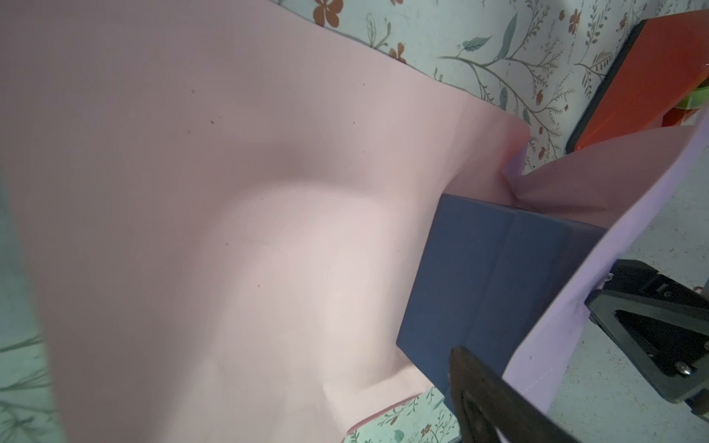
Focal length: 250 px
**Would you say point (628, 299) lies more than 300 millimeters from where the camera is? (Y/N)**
N

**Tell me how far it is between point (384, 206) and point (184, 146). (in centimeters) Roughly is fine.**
roughly 11 centimeters

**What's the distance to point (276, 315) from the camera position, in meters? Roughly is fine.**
Depth: 0.14 meters.

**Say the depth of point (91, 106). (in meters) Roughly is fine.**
0.08 meters from the camera.

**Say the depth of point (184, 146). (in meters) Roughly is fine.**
Approximately 0.10 meters.

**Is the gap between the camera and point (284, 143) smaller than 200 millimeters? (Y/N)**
Y

